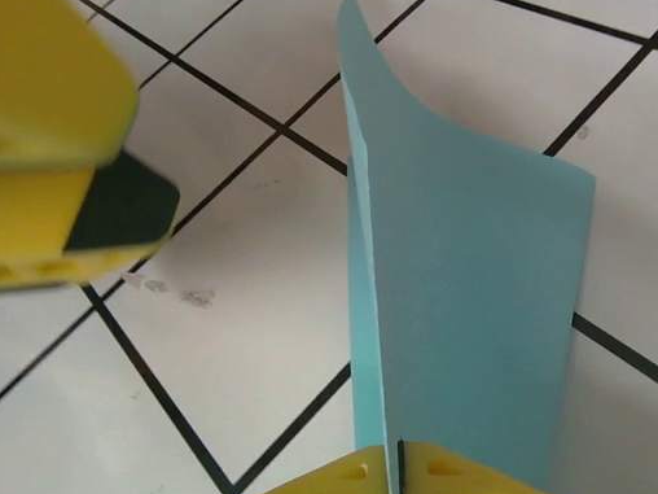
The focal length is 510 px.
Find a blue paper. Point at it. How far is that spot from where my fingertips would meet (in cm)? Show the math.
Where the fingertips would meet: at (399, 474), depth ~ 9.3 cm
Blue paper: at (470, 224), depth ~ 15.8 cm
Forward = object depth - fingertip depth = 15.8 - 9.3 = 6.5 cm
Right of the fingertips ~ 2.4 cm
Down from the fingertips ~ -5.3 cm
Straight-line distance = sqrt(forward**2 + right**2 + down**2) = sqrt(6.5**2 + 2.4**2 + (-5.3)**2) = 8.7 cm
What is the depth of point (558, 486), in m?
0.122
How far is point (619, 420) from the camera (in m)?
0.125
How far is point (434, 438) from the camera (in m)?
0.132
